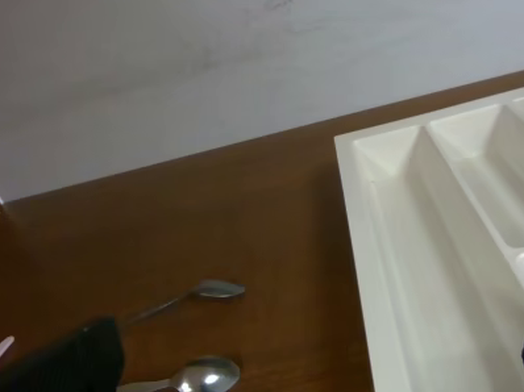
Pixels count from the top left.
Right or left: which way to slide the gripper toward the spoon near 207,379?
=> left
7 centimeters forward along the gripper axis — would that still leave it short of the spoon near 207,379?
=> yes
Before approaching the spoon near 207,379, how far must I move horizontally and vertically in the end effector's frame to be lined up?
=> left: 7.9 centimeters, then down: 16.9 centimeters
